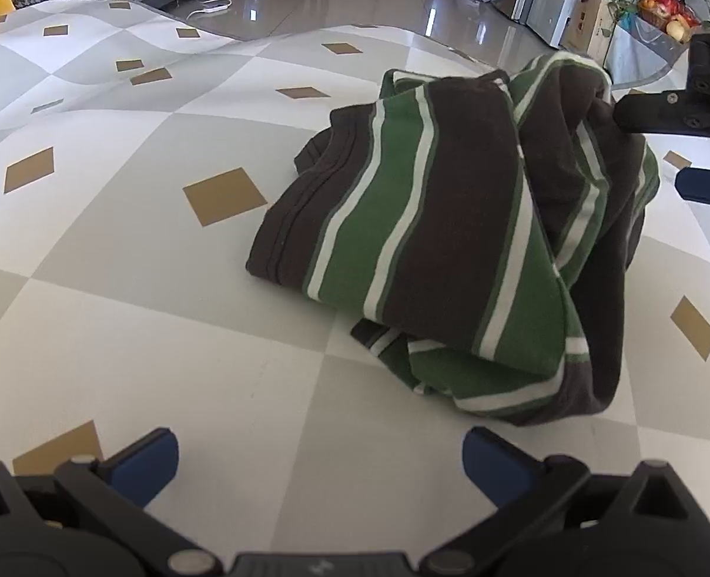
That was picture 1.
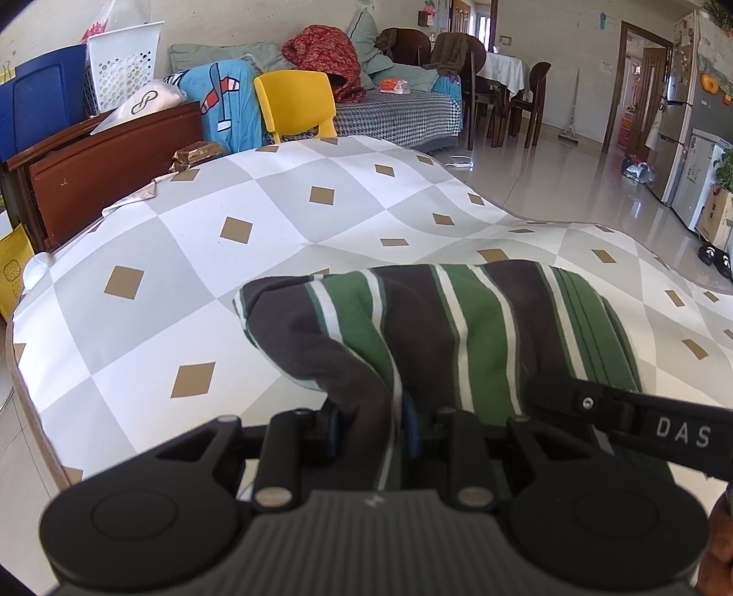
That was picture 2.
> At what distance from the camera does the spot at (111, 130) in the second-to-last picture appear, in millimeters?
303
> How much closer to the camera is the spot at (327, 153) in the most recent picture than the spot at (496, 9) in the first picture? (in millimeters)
1981
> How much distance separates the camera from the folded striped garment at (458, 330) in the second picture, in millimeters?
168
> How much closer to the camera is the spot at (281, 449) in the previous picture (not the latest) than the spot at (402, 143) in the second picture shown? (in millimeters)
1241
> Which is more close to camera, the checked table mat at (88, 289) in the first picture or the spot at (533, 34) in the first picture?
checked table mat at (88, 289) in the first picture
